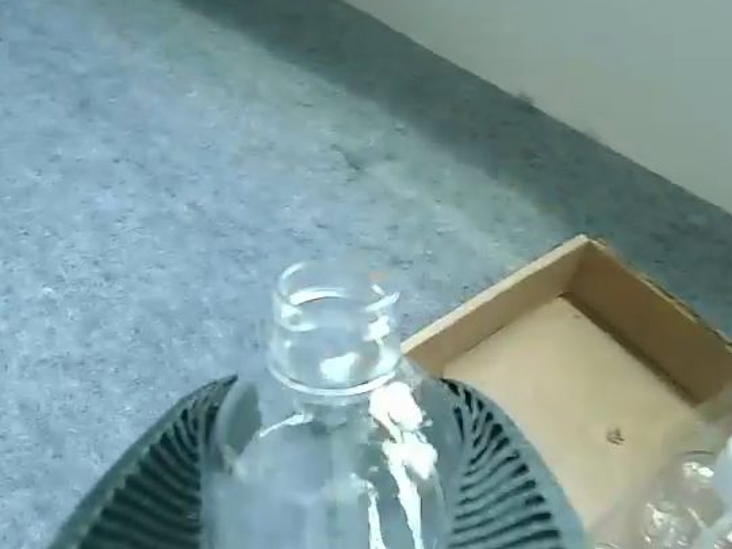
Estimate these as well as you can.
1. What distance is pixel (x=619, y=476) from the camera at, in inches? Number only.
11.4
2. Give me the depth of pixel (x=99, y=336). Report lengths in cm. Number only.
30.1
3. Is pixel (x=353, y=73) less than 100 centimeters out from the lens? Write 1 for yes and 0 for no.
1
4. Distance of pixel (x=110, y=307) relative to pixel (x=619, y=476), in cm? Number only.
26.3
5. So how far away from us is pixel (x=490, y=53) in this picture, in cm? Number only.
50.9
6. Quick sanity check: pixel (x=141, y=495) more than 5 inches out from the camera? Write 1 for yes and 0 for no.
0
